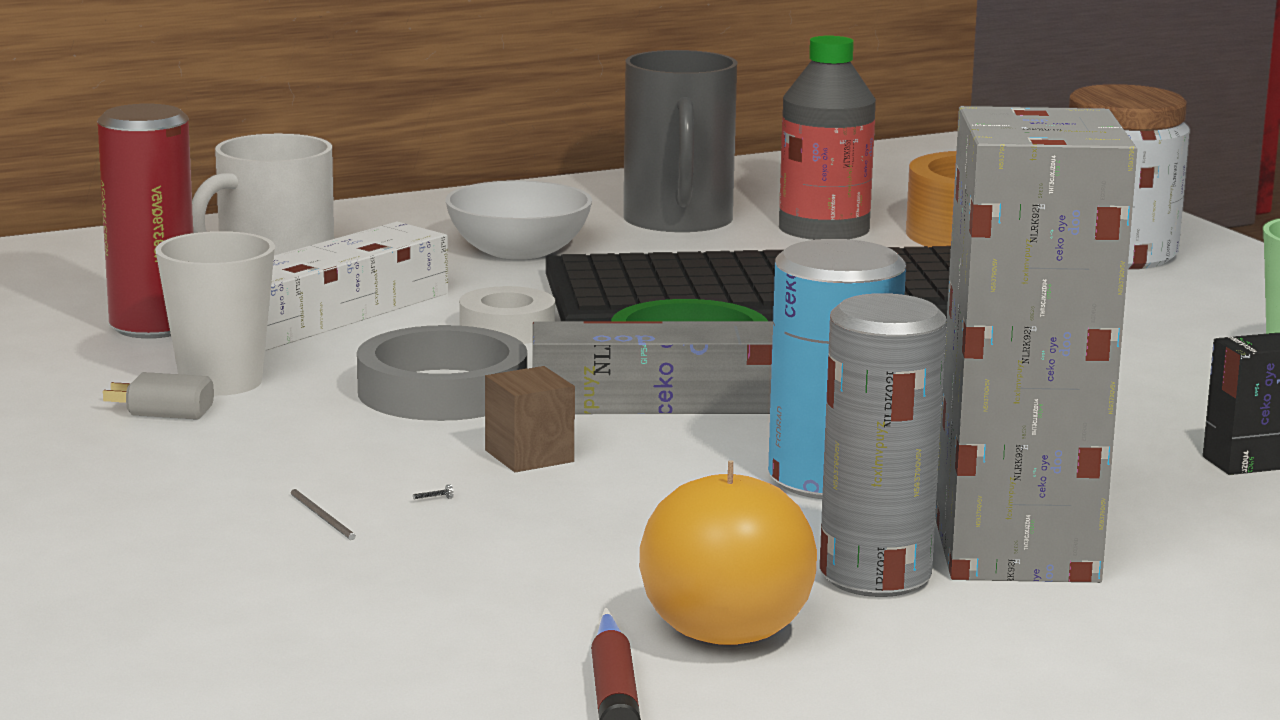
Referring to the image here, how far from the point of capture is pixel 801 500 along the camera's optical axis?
1.28 meters

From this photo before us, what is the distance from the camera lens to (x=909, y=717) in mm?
1050

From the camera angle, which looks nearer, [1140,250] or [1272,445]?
[1272,445]

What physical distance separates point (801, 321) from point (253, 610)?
12.19 inches

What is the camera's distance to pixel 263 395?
1.41m

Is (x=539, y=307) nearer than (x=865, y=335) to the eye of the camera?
No

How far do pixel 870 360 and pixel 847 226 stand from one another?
614 mm

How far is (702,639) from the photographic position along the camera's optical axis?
1.10m

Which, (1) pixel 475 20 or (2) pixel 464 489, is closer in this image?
(2) pixel 464 489

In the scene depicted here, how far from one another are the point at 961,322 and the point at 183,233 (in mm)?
541

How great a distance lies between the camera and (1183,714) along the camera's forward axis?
1056 millimetres

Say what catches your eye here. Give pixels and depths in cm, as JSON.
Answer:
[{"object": "mug", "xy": [272, 189], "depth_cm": 160.3}]

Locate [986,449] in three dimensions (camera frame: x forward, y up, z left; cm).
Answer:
(116.3, -4.2, -16.1)

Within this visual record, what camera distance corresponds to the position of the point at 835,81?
170.6cm

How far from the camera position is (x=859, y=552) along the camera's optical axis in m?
1.16

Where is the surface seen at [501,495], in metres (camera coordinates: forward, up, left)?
(1.277, -0.069, 0.071)

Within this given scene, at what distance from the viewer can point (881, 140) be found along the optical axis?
2.01 metres

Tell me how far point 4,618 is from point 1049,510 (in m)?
0.48
